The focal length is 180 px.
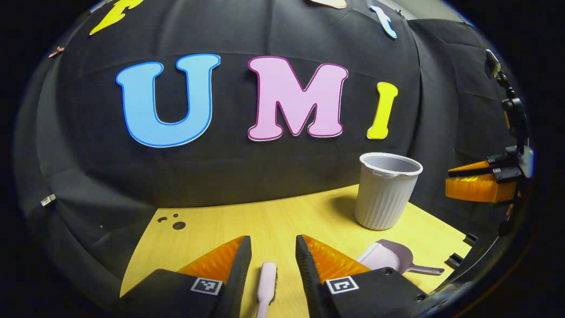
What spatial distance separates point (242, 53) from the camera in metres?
0.353

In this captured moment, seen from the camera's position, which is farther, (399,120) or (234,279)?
(399,120)

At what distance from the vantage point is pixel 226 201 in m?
0.573

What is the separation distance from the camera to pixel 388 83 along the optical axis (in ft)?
1.606

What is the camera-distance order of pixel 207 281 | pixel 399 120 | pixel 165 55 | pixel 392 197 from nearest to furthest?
pixel 207 281 → pixel 165 55 → pixel 392 197 → pixel 399 120

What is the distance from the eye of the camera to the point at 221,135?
1.483ft

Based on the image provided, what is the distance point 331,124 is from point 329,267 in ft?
1.584

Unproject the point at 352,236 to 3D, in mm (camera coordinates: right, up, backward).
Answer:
(232, -282, -480)

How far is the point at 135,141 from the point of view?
0.368m

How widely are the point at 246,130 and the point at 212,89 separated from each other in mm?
157

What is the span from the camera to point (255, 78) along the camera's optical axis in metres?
0.397

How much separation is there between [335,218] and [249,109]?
0.497 meters

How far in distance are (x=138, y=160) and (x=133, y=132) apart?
10.7cm

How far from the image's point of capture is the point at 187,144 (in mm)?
428

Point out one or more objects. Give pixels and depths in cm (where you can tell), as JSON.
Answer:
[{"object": "table", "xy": [225, 229], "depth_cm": 48.8}, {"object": "dustpan", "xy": [388, 258]}, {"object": "bin", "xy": [385, 191], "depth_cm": 41.2}, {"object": "broom", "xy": [265, 294]}]

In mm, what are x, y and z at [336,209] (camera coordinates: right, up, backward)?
(208, -219, -617)

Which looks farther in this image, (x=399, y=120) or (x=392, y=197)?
(x=399, y=120)

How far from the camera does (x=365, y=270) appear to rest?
75 mm
